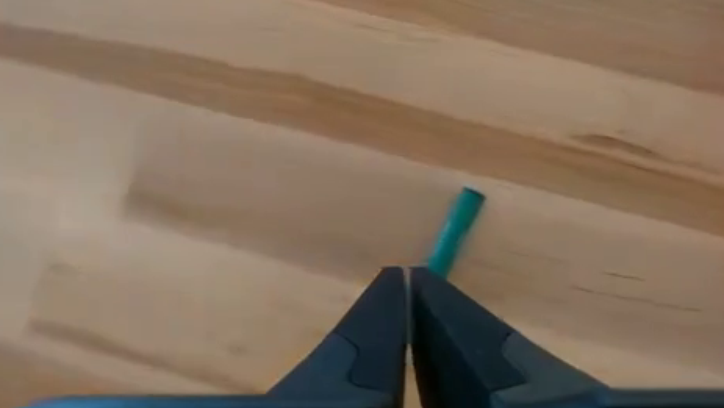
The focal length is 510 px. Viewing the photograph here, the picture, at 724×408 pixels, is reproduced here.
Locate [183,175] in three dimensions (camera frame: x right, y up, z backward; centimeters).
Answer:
(-6.1, 1.0, -17.3)

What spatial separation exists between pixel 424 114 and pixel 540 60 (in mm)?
42

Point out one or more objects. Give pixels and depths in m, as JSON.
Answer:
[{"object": "short teal stick", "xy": [452, 229], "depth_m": 0.167}]

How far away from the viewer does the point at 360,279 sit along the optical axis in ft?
0.555

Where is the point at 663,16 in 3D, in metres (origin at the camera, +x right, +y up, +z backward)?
(0.099, 0.061, -0.164)

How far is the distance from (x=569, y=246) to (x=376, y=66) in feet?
0.285

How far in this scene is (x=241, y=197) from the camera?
0.172 m

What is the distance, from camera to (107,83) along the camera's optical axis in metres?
0.175

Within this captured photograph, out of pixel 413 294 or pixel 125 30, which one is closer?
pixel 413 294

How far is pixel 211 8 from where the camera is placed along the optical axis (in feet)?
0.567

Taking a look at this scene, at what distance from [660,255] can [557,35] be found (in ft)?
0.260

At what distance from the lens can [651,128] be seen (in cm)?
16.4

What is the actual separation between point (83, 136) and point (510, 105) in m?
0.146

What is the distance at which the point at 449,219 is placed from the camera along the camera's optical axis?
6.59 inches

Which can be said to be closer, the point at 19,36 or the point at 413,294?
the point at 413,294

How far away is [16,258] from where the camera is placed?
0.577 feet

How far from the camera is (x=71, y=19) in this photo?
176mm

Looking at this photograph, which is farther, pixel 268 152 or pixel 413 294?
pixel 268 152
